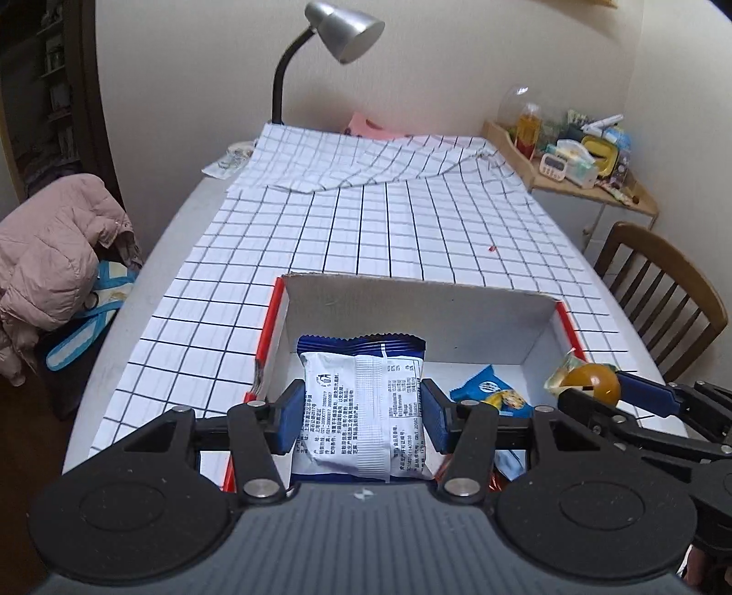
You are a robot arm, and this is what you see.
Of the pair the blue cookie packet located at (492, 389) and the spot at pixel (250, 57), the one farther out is the spot at pixel (250, 57).
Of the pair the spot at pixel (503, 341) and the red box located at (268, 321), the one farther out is the spot at pixel (503, 341).
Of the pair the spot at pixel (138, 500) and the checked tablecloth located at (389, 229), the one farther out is the checked tablecloth located at (389, 229).
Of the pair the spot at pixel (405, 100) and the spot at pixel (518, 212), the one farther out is the spot at pixel (405, 100).
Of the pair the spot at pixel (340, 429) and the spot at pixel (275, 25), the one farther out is the spot at pixel (275, 25).
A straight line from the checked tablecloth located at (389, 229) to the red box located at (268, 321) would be 14 inches long.
